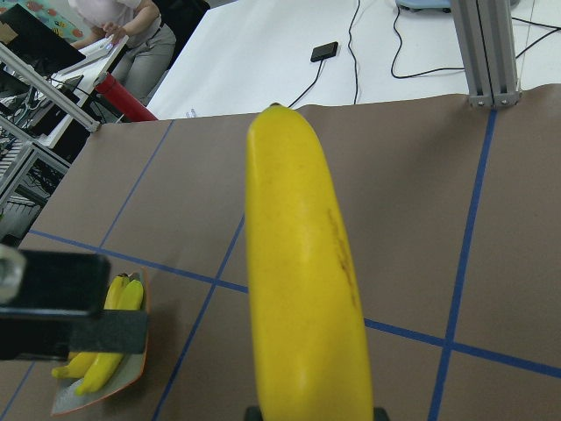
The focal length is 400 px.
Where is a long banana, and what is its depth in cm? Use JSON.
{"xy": [310, 348], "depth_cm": 12.5}
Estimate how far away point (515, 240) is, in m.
0.51
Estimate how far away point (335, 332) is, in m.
0.13
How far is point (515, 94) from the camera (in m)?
0.59
